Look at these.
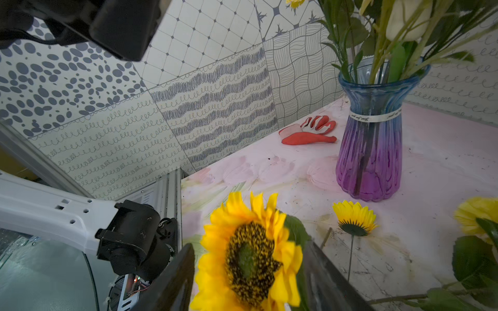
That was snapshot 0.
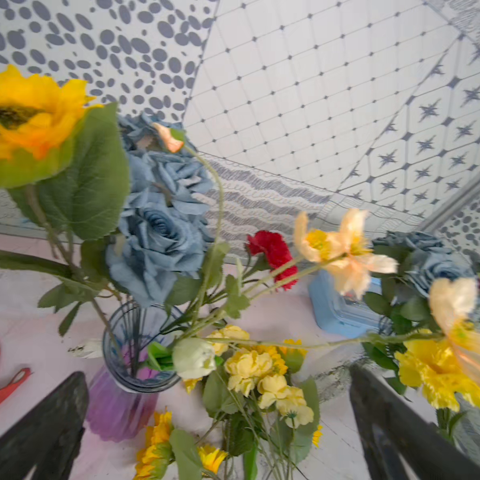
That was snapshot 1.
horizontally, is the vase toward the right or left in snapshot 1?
left
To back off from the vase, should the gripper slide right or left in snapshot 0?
left
